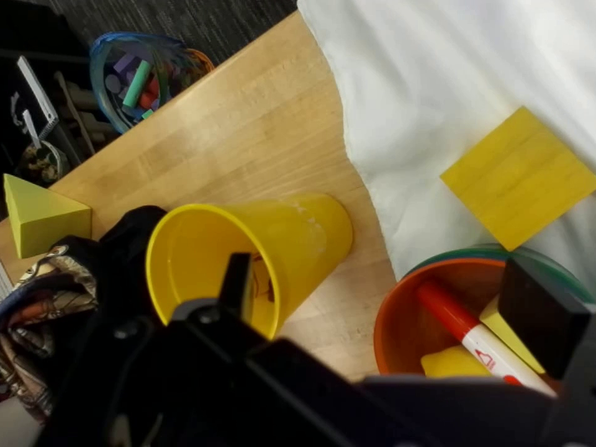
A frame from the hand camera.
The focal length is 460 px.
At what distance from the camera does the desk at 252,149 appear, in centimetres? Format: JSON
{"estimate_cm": 35.2}

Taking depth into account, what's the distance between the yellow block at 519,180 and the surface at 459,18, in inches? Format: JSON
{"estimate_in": 4.1}

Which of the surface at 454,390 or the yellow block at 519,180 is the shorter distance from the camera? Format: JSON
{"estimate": "surface at 454,390"}

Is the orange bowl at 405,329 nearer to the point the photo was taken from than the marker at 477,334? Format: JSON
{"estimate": false}

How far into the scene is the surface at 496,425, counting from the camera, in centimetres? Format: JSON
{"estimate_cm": 8.3}

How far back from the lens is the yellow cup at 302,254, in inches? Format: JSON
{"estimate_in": 9.5}

